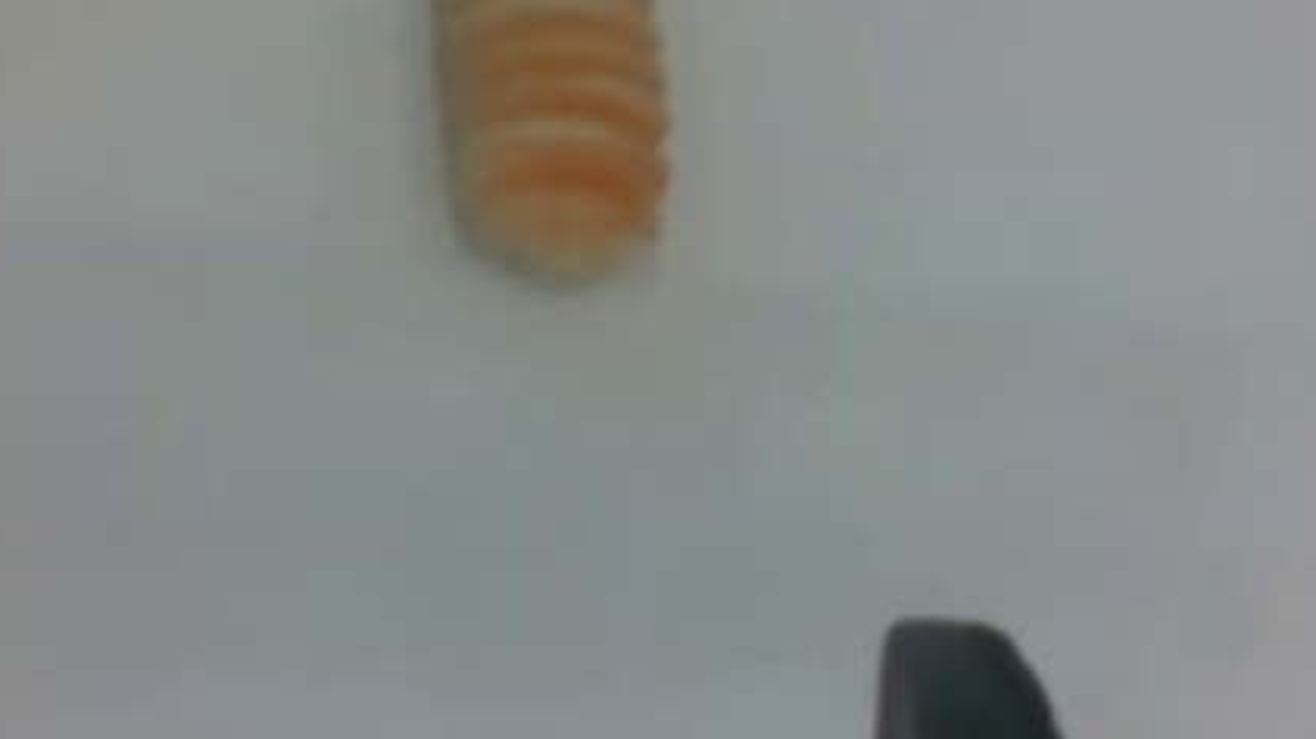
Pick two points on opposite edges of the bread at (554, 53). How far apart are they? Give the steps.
Real size ≈ 6.3 cm
Edge pixels: (434, 64), (658, 45)
Size in the image = sqrt((658 - 434)^2 + (64 - 45)^2) = 225 px
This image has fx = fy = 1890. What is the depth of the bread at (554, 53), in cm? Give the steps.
Depth = focal length * real size / size in the image = 1890 * 6.3 / 225 = 52.9 cm
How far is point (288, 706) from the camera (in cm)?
45.4
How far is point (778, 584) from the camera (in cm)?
48.0
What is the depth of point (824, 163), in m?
0.552
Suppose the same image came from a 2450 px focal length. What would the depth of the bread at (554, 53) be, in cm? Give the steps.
Depth = focal length * real size / size in the image = 2450 * 6.3 / 225 = 68.6 cm
